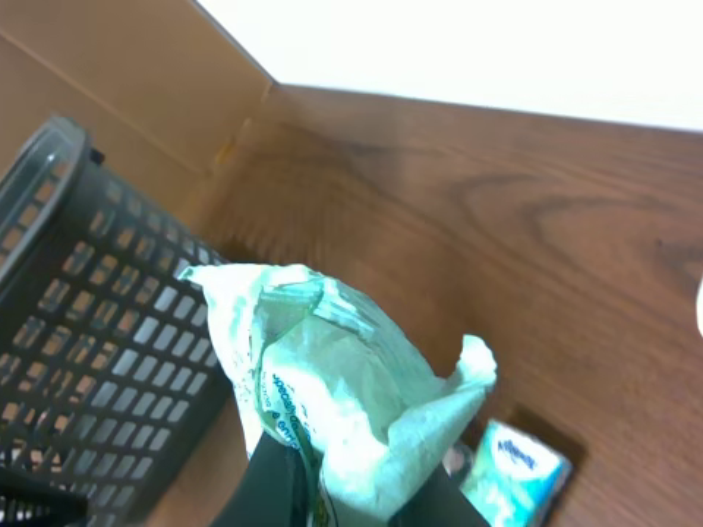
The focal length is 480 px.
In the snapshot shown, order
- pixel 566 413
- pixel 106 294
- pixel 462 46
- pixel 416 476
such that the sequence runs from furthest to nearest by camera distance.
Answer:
pixel 462 46
pixel 106 294
pixel 566 413
pixel 416 476

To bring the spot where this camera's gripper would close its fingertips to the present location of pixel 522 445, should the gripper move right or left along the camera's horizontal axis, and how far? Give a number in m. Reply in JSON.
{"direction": "right", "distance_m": 0.115}

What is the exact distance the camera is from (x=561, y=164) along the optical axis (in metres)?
0.428

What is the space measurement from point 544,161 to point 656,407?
0.747ft

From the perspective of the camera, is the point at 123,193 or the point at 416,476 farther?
the point at 123,193

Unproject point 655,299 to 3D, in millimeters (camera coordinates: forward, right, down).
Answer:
(334, 207, 25)

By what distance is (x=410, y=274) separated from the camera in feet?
1.553

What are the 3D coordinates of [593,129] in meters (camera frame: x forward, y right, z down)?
(0.423, 0.211, -0.117)

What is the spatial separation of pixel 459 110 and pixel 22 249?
0.447 meters

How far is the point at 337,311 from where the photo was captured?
93 millimetres

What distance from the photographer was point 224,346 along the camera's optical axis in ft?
0.306

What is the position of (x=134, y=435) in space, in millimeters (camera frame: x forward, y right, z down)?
(483, -227, 180)

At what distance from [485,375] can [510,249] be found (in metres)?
0.349

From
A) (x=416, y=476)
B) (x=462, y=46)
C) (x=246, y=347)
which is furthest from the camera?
(x=462, y=46)

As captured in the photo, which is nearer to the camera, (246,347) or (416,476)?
(416,476)

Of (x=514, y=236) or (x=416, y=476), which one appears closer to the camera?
(x=416, y=476)

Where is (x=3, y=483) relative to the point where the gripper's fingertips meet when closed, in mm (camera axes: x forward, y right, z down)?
(162, -192, 90)

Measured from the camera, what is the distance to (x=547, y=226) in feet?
1.337

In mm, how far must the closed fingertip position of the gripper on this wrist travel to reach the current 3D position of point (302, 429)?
20

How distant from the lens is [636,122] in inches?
15.78

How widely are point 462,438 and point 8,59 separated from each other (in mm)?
748

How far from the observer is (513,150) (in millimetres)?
466

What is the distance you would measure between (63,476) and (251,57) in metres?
0.697

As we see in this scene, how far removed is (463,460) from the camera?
33.7cm

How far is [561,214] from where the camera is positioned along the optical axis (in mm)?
405

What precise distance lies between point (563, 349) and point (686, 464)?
9.8 centimetres

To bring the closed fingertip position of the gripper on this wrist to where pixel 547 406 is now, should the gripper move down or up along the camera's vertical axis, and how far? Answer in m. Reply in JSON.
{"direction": "down", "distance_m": 0.067}
